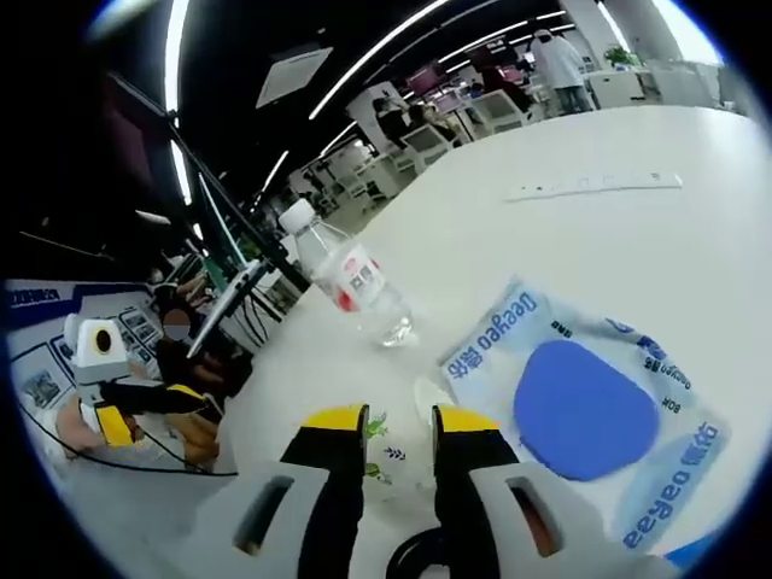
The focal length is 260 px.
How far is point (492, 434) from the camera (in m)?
0.084
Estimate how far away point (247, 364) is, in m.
0.487
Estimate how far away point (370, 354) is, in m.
0.291
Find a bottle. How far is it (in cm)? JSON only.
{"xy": [335, 262], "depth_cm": 21.8}
